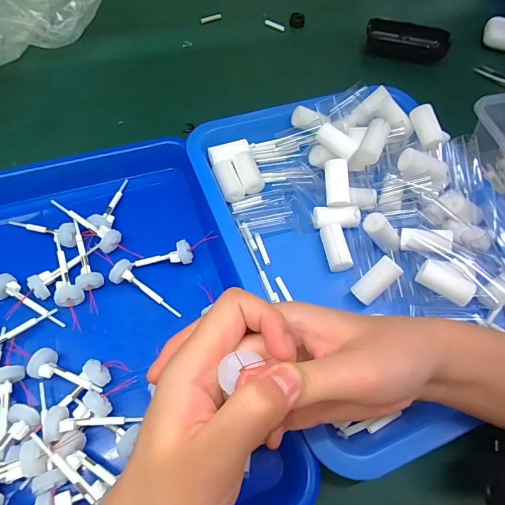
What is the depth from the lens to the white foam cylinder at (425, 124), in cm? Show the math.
Opposite edges: (417, 106), (435, 147)
Real size across the view ≈ 4.3 cm
Size in the image = √((435 - 417)² + (147 - 106)²) = 45 px
Focal length ≈ 350 px
Distance from the camera = focal length × real size / size in the image = 350 × 4.3 / 45 = 33.4 cm
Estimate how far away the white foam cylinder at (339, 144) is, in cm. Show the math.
Opposite edges: (319, 128), (353, 154)
Real size across the view ≈ 4.0 cm
Size in the image = √((353 - 319)² + (154 - 128)²) = 43 px
Distance from the camera = focal length × real size / size in the image = 350 × 4.0 / 43 = 32.6 cm
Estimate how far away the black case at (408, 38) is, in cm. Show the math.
Opposite edges: (366, 33), (449, 48)
Real size across the view ≈ 11.6 cm
Size in the image = √((449 - 366)² + (48 - 33)²) = 84 px
Distance from the camera = focal length × real size / size in the image = 350 × 11.6 / 84 = 48.3 cm
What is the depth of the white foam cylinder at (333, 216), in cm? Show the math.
Opposite edges: (312, 218), (361, 216)
Real size across the view ≈ 4.5 cm
Size in the image = √((361 - 312)² + (218 - 216)²) = 49 px
Distance from the camera = focal length × real size / size in the image = 350 × 4.5 / 49 = 32.1 cm
